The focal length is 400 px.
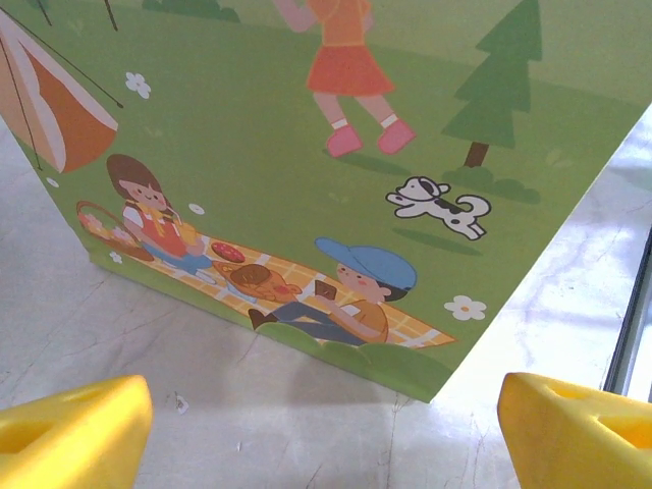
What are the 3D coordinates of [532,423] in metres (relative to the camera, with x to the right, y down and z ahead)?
(0.043, 0.036, 0.080)

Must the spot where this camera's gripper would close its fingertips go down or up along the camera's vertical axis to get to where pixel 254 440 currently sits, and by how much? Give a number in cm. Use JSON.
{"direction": "down", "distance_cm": 5.4}

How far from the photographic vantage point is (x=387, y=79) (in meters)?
0.090

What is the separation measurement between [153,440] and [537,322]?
20.9 cm

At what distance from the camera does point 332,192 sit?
0.399 feet

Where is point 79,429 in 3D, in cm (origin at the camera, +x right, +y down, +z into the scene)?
(-4.1, 3.2, 6.8)

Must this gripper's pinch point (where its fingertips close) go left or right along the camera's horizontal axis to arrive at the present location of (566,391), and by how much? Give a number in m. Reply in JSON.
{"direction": "right", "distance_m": 0.048}

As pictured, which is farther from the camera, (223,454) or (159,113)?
(223,454)

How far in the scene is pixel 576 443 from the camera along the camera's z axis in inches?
2.63

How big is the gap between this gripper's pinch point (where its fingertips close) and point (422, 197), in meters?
0.058

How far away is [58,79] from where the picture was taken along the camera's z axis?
0.421 ft

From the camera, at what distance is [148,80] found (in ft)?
0.376

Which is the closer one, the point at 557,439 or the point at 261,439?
the point at 557,439

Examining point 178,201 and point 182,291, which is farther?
point 182,291

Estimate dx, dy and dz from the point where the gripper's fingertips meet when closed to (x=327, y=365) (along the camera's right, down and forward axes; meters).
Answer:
(0.003, 0.026, 0.114)

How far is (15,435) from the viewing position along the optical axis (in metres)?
0.070

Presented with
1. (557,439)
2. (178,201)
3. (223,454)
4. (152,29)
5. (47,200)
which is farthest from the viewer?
(47,200)

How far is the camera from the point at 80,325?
0.709 feet

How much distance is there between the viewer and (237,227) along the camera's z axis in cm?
15.3

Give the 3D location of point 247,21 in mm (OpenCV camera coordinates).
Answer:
(-17, -52, 92)

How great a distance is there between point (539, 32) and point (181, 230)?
0.144 m

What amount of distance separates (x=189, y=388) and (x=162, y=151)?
12.0 centimetres

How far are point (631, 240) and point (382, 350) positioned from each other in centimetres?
20.9

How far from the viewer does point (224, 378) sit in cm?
20.0

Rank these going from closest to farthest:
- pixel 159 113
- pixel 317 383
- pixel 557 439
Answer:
pixel 557 439 → pixel 159 113 → pixel 317 383

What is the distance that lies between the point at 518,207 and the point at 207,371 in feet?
0.544

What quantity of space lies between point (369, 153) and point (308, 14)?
3.6 centimetres
